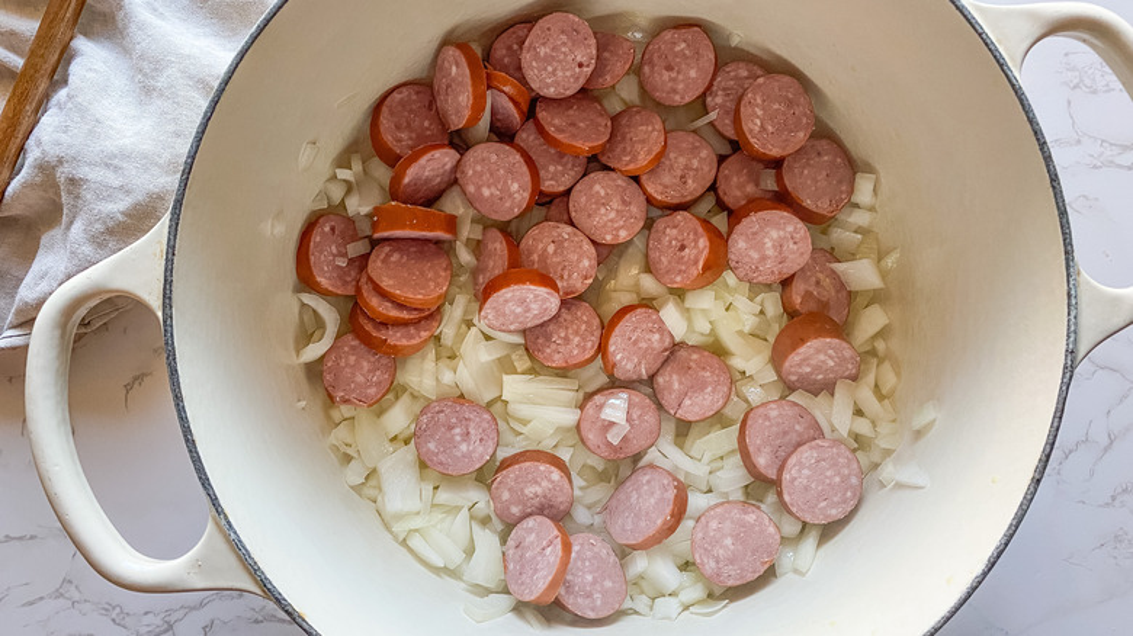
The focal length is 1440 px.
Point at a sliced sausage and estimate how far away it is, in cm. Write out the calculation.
Position in the image: (814, 355)
Opposite edges: (774, 341), (860, 369)
Size in pixels = √((860 − 774)² + (369 − 341)²) = 90 px
Real size ≈ 3.3 cm
Depth = focal length × real size / size in pixels = 1440 × 3.3 / 90 = 52.8 cm
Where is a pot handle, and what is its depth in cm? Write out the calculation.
Position in the image: (63, 452)
Opposite edges: (71, 280), (147, 591)
Size in pixels = √((147 − 71)² + (591 − 280)²) = 320 px
Real size ≈ 10.0 cm
Depth = focal length × real size / size in pixels = 1440 × 10.0 / 320 = 45.0 cm
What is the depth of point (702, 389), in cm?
52.8
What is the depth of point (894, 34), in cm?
48.6
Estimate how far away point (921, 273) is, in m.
0.521
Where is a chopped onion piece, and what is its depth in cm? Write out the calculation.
Position in the image: (327, 327)
Opposite edges: (314, 360), (321, 298)
Size in pixels = √((321 − 314)² + (360 − 298)²) = 62 px
Real size ≈ 2.3 cm
Depth = focal length × real size / size in pixels = 1440 × 2.3 / 62 = 53.4 cm
